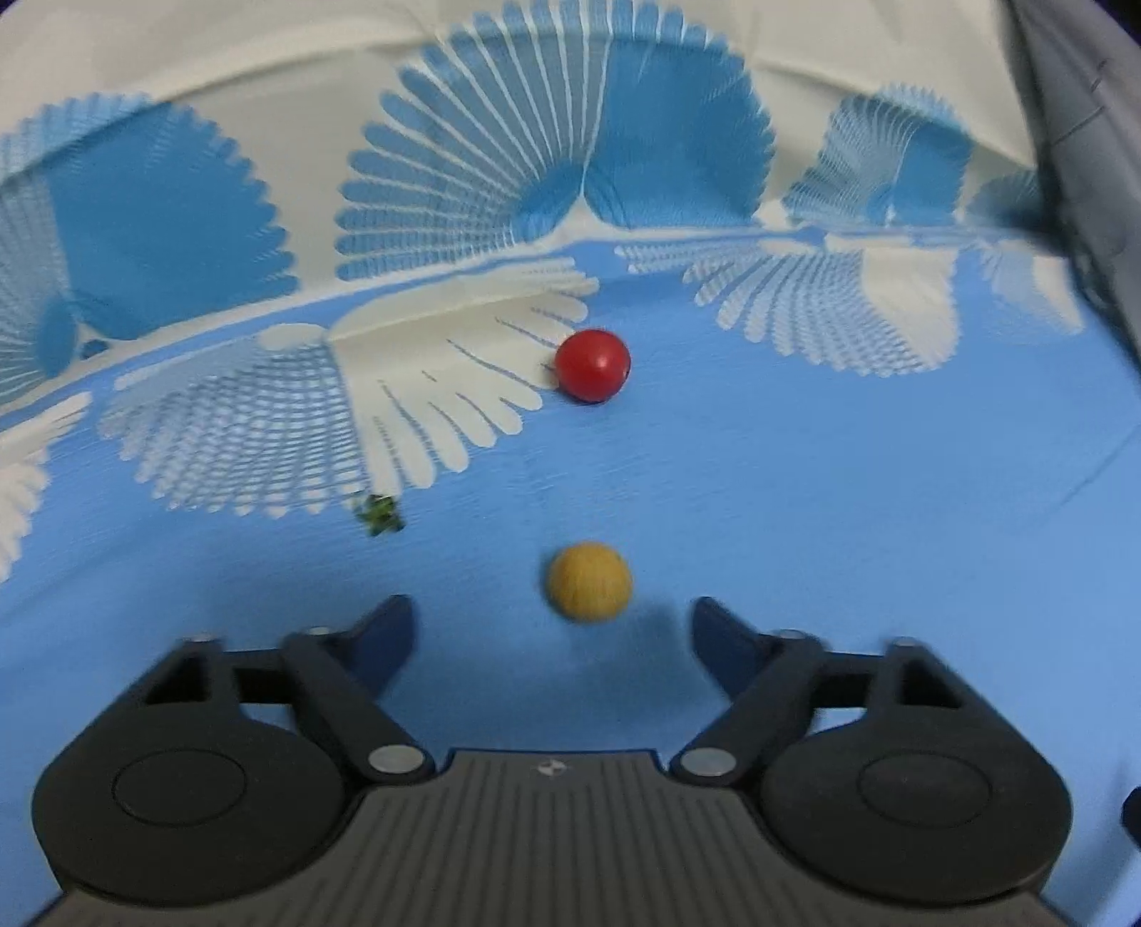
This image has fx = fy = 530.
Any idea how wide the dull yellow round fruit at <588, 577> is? Maybe 27 millimeters.
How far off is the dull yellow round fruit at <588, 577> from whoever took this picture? Around 163 millimeters.
